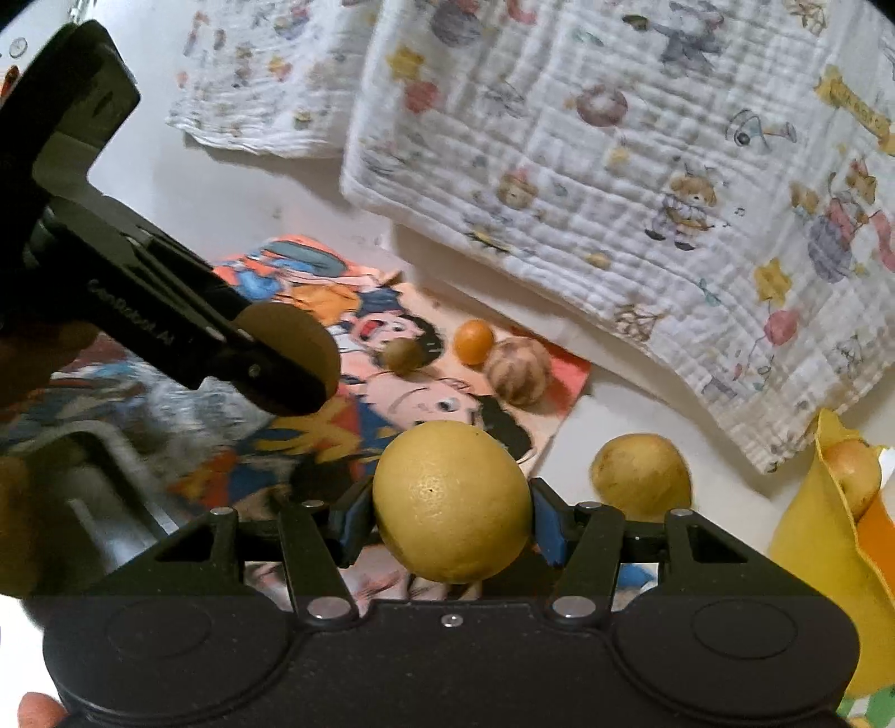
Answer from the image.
Q: On screen, must the striped tan fruit at pixel (517, 367) move down or up to reach the round yellow citrus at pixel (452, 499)?
A: down
Q: If the gripper picked up the striped tan fruit at pixel (517, 367), would it bring it closer to the camera or farther from the camera to place it at the round yellow citrus?
A: closer
Q: Is the striped tan fruit at pixel (517, 367) too wide to fit between gripper fingers that open to 2.8 cm? Answer yes or no.
A: Yes
